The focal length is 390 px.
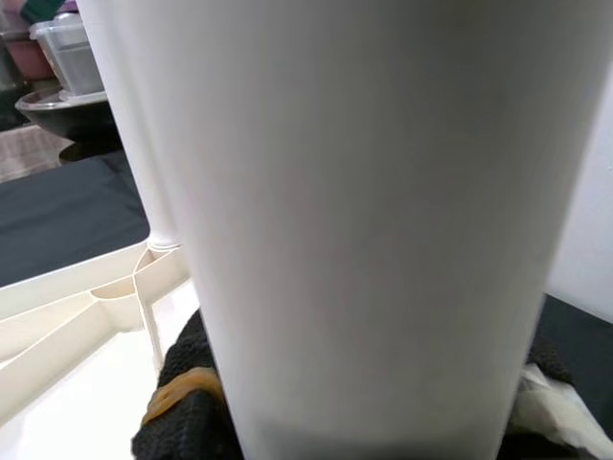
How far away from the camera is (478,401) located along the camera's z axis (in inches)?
2.46

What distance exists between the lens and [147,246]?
1.139 feet

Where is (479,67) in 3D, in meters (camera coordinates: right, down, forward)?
(0.017, -0.016, 0.040)

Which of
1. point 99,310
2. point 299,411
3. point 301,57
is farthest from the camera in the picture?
point 99,310

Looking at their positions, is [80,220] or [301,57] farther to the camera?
[80,220]

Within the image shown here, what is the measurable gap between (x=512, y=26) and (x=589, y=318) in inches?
11.06

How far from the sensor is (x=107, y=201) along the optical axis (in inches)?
18.92

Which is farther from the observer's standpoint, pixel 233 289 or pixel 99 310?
pixel 99 310

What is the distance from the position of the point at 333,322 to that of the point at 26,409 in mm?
269

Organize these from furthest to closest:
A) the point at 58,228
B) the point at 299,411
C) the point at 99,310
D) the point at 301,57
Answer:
the point at 58,228 > the point at 99,310 > the point at 299,411 > the point at 301,57

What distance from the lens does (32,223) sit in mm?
444

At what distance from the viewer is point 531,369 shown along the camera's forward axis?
7.0cm

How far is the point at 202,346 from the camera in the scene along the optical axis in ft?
0.240

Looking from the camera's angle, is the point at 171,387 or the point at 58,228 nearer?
the point at 171,387

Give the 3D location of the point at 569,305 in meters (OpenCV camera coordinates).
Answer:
(0.177, 0.056, 0.265)

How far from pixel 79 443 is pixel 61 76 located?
63.9 cm

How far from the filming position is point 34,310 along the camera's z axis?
0.287m

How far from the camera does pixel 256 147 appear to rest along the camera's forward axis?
0.044 m

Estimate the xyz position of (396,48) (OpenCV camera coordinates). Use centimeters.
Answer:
(0.9, -1.7, 3.9)

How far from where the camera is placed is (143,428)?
0.207ft

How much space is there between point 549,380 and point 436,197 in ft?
0.156

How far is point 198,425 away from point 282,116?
5.1cm

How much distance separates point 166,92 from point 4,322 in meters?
0.324
